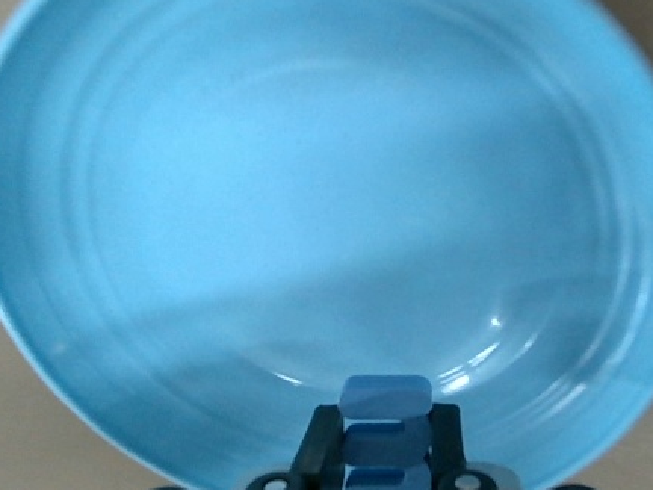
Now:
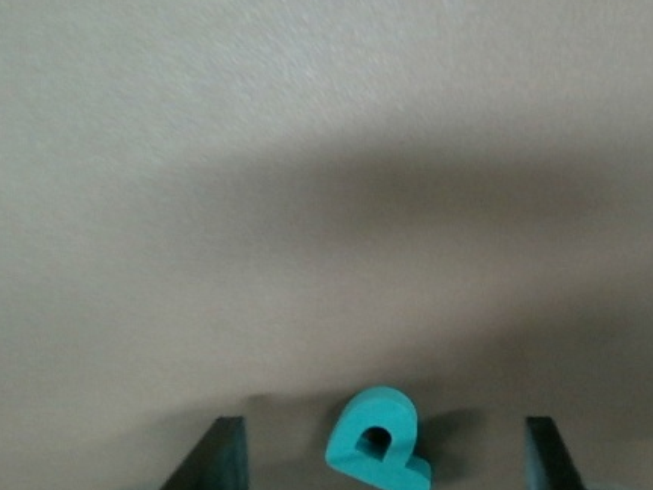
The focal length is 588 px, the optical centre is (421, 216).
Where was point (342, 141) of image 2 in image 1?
out of view
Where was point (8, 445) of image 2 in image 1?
out of view
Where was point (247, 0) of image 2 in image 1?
out of view
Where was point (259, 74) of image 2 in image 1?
out of view
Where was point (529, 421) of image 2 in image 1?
on the gripper
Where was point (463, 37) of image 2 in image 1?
out of view
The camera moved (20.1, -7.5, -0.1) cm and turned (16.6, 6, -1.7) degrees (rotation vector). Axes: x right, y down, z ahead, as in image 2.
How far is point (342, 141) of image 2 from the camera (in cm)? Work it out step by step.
In image 1: out of view, so can't triangulate
Depth ≈ 15.2 cm
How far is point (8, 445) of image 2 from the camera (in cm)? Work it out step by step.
In image 1: out of view, so can't triangulate
Depth ≈ 16.3 cm
